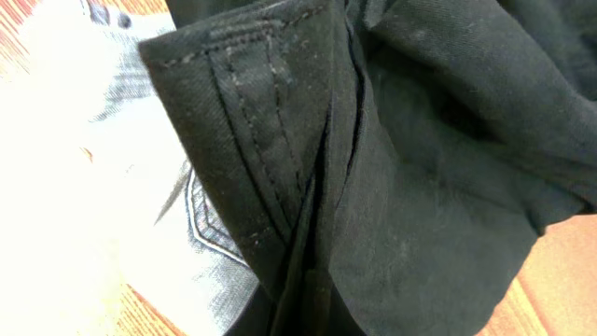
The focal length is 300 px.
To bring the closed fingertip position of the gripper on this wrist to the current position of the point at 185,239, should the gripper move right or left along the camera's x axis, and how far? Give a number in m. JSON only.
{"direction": "left", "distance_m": 0.053}

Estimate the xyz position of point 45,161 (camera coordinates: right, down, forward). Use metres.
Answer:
(-0.124, -0.004, 0.146)

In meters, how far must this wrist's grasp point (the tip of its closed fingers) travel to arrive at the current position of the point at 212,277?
0.071

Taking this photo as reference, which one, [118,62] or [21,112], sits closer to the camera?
[118,62]

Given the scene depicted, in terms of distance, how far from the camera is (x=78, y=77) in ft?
0.385

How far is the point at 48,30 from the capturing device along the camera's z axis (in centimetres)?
11.6

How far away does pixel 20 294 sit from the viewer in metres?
0.134

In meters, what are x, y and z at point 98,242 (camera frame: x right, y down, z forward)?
(-0.101, 0.037, 0.151)

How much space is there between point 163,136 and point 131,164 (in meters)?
0.018

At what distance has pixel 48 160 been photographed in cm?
14.7

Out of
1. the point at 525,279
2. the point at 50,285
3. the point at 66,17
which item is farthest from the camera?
the point at 525,279

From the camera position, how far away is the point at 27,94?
0.478ft

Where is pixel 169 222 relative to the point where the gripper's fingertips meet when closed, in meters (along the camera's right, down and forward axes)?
(-0.059, -0.009, 0.044)

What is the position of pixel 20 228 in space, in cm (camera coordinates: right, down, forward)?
(-12.8, 2.7, 13.7)

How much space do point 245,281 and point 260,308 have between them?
0.097 meters

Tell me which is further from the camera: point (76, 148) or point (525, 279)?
point (525, 279)

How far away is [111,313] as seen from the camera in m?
0.148

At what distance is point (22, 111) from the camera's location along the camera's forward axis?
144 millimetres

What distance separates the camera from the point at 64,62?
11.7 cm

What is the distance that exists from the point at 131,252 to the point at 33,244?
0.045 meters

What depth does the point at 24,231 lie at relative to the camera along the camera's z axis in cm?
13.8

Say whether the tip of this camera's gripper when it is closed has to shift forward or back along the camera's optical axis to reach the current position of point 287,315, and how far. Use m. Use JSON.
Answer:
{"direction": "back", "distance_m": 0.032}

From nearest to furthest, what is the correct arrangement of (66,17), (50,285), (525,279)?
1. (66,17)
2. (50,285)
3. (525,279)

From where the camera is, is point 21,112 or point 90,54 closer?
point 90,54

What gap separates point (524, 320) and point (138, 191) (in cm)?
40.2
